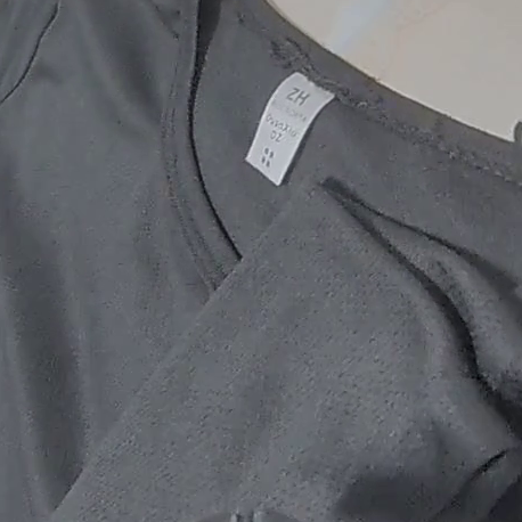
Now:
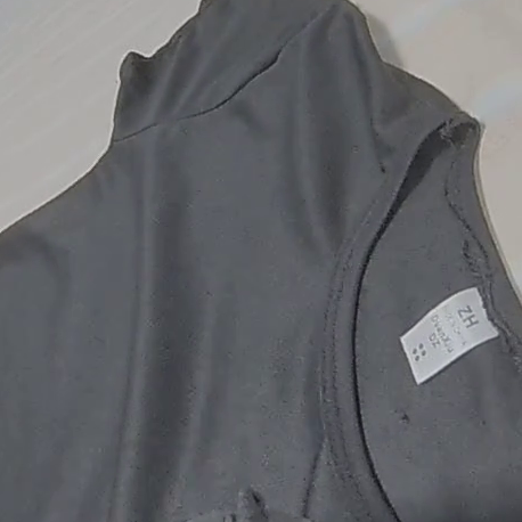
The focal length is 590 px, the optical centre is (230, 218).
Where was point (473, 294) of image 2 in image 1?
[296, 77]
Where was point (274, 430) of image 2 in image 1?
[156, 314]
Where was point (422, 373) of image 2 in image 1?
[276, 173]
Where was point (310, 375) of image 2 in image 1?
[173, 243]
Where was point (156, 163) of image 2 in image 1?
out of view
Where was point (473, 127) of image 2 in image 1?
out of view
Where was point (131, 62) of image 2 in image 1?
out of view
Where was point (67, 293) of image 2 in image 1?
out of view
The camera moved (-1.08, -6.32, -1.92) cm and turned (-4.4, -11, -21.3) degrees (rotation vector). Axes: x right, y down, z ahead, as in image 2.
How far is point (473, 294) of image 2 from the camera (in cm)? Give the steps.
Same point in image 1: (296, 77)
Lens distortion: too large to triangulate
Depth by eye ≈ 18.1 cm
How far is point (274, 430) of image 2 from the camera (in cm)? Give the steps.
Same point in image 1: (156, 314)
Lens distortion: too large to triangulate
Depth by eye ≈ 20.4 cm
